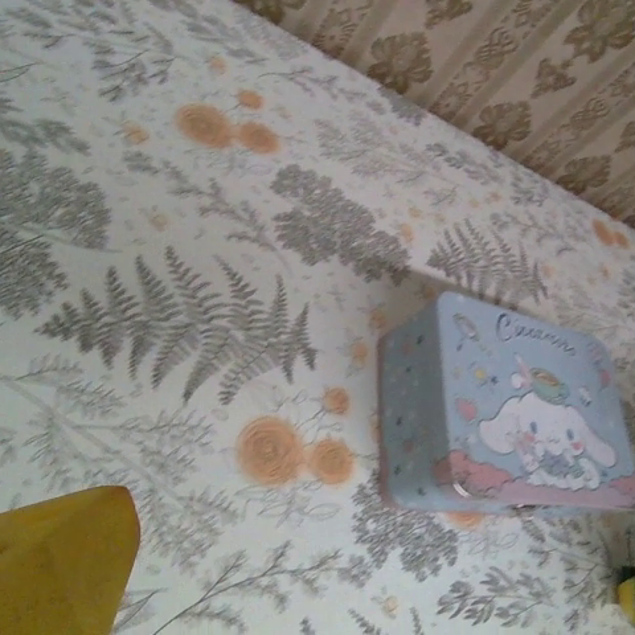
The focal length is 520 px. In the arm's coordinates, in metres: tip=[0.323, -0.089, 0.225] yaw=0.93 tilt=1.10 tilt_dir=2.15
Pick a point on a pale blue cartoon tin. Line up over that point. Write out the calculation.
Pale blue cartoon tin: at (504, 404)
Spot straight below the gripper: (149, 581)
Gap right in the image ~ 0.173 m
Gap up in the image ~ 0.099 m
Image right, in the arm's axes = (cos(yaw), sin(yaw)) = (cos(0.93), sin(0.93)) = (0.598, 0.802)
Image up, in the arm's axes = (-sin(yaw), cos(yaw)) = (-0.802, 0.598)
Move = gap right * image right + gap up * image up = 0.173 * (0.598, 0.802) + 0.099 * (-0.802, 0.598) = (0.024, 0.198) m
Target = tip + move = (0.323, -0.089) + (0.024, 0.198) = (0.347, 0.109) m
Length of the move = sqrt(0.024**2 + 0.198**2) = 0.199 m
Lined up before the move (within 0.02 m)? 0.199 >= 0.02, so no
